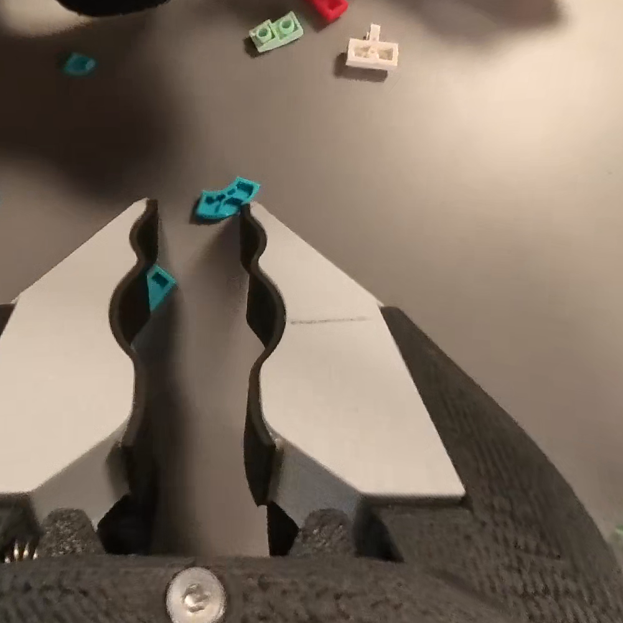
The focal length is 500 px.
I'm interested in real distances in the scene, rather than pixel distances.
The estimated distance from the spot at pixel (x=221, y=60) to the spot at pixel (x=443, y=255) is 9.5 centimetres.
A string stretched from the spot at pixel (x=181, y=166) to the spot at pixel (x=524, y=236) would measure 10.8 centimetres.
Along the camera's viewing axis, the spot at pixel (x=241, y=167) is 15.4 centimetres out.
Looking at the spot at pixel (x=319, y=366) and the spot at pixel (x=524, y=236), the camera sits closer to the spot at pixel (x=319, y=366).
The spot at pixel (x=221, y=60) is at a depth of 15.7 centimetres.
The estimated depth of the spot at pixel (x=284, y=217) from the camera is 15.6 centimetres.
